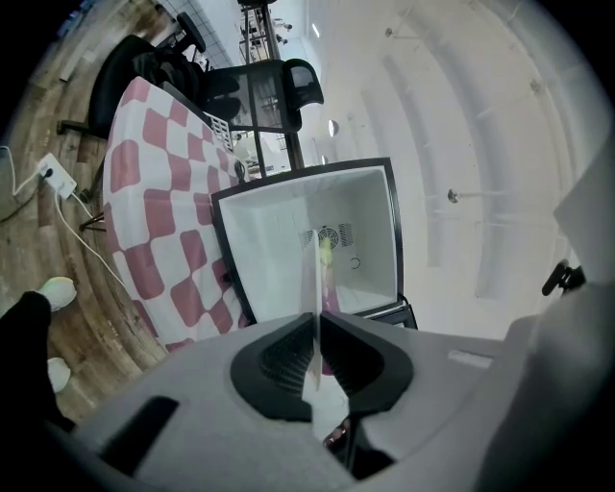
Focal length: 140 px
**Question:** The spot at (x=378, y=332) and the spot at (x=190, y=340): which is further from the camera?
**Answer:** The spot at (x=190, y=340).

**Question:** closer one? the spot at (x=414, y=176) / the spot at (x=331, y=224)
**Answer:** The spot at (x=331, y=224).

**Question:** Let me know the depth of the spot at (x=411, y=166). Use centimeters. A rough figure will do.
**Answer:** 275 cm.

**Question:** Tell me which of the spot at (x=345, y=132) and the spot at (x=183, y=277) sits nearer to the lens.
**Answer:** The spot at (x=183, y=277).

